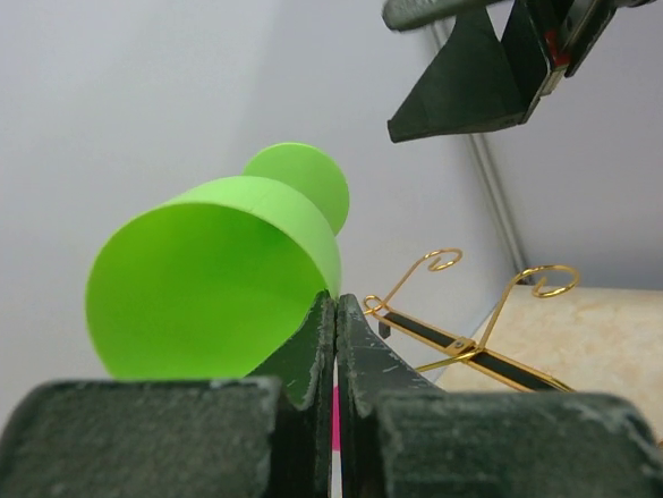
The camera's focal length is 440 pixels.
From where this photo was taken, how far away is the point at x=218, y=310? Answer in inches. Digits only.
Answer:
7
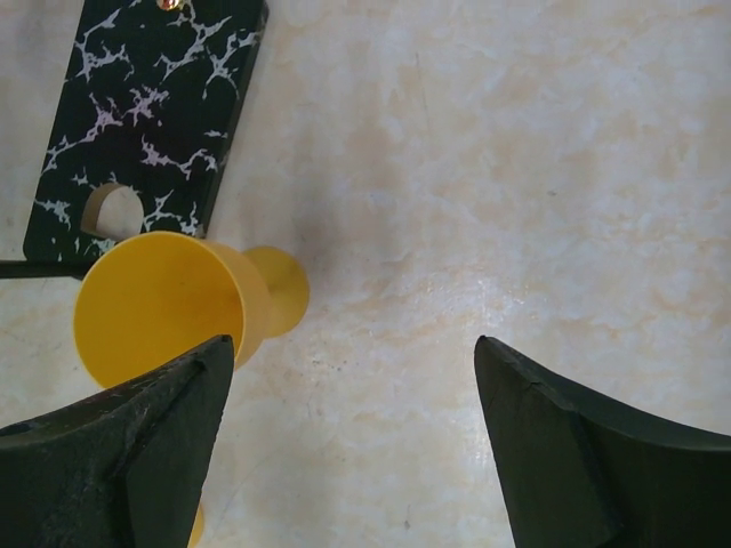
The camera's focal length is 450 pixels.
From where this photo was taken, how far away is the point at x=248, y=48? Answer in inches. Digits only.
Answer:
13
